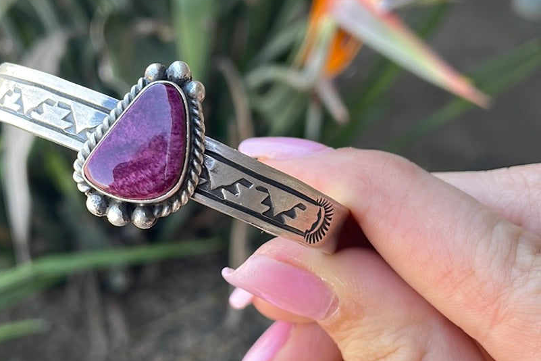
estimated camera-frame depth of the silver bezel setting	155 mm
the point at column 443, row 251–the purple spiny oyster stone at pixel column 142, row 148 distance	49 mm
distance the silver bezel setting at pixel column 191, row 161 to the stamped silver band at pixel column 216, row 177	5 mm
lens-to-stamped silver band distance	155 mm
